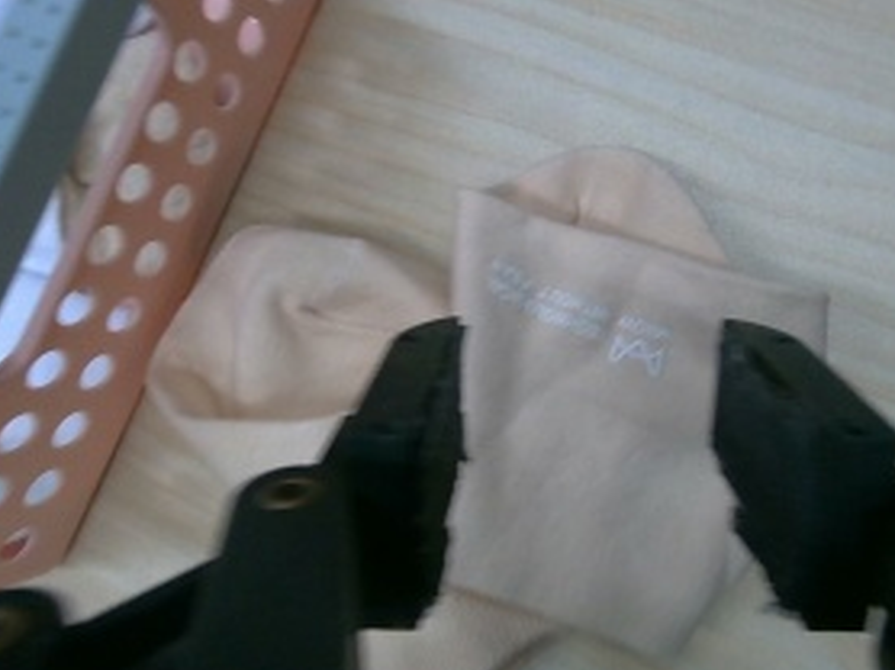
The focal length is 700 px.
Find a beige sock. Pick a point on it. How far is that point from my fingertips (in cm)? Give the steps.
Where the fingertips would meet: pixel (585, 372), depth ≈ 11.2 cm
Beige sock: pixel (600, 291), depth ≈ 16.8 cm
Ahead = object depth - fingertip depth = 16.8 - 11.2 = 5.6 cm
Right of the fingertips ≈ 0.8 cm
Down from the fingertips ≈ -1.6 cm
Distance = √(ahead² + right² + down²) = √(5.6² + 0.8² + (-1.6)²) = 5.9 cm
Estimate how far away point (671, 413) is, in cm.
16.6
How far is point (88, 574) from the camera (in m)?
0.18
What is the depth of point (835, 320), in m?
0.17
